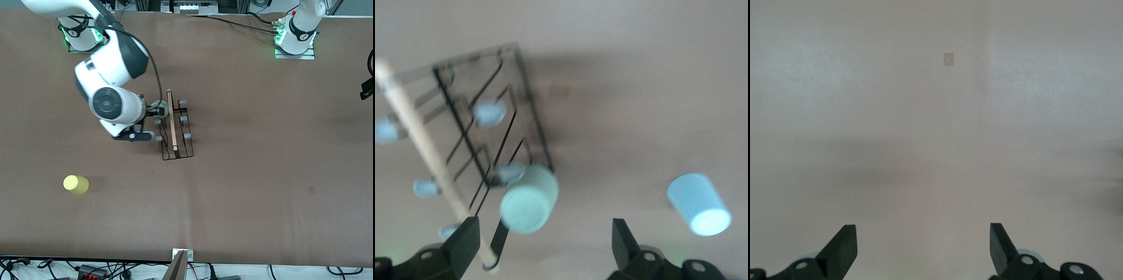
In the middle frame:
Measured in 3D, the distance from the robot bases at <459, 248> to the light blue cup at <698, 204> is 14.0 inches.
Checking the robot bases at <459, 248> against the light blue cup at <698, 204>, the farther from the camera turns out to be the light blue cup.
The light blue cup at <698, 204> has a width of 2.7 inches.
